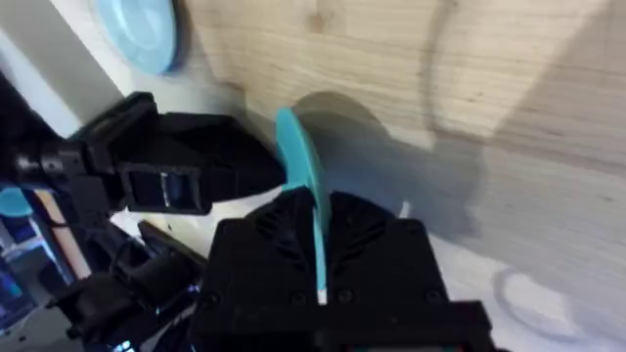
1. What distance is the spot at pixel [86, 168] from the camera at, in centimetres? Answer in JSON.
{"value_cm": 20.6}
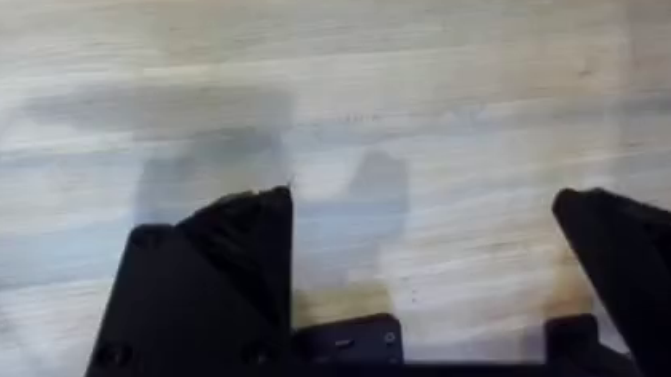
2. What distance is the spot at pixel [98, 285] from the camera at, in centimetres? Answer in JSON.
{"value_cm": 38.6}
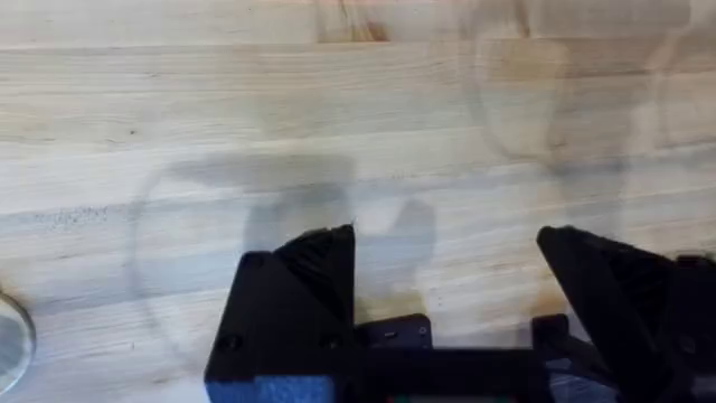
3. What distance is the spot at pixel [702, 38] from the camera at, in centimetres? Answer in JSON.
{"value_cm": 50.2}
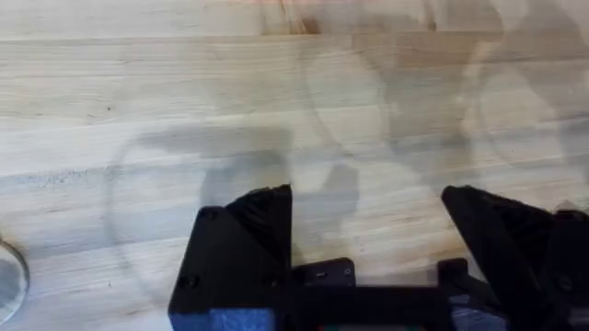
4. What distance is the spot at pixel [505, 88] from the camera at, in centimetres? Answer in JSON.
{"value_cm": 48.1}
